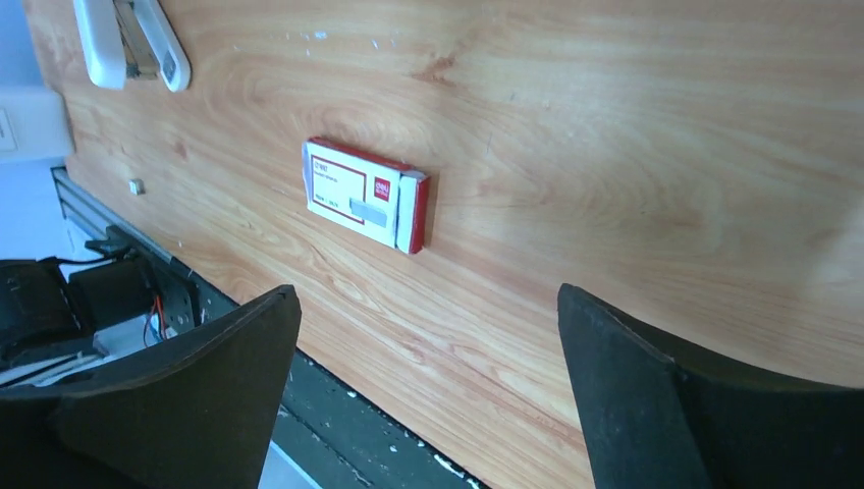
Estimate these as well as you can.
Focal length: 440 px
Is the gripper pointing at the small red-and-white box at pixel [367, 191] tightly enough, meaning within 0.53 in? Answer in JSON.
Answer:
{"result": false}
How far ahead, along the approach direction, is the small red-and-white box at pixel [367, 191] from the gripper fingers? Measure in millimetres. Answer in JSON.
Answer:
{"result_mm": 72}
